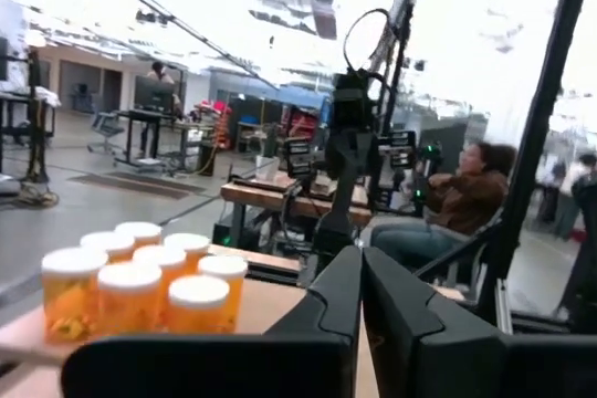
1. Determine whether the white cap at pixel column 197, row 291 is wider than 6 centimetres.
No.
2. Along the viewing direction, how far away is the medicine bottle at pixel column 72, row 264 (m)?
0.281 metres.
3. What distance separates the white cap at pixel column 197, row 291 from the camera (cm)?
27.6 centimetres.
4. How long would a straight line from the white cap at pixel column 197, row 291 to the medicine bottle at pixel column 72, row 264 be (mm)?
104 millimetres.
